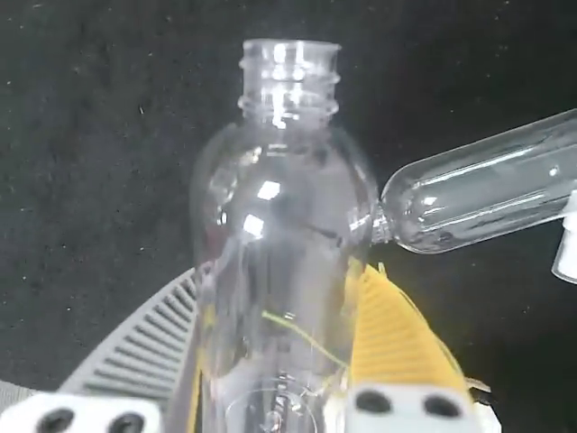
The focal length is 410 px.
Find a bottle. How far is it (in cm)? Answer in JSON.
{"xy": [508, 182], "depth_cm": 19.1}
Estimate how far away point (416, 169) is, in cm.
19.6
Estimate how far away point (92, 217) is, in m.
0.217
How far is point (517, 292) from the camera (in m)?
0.213
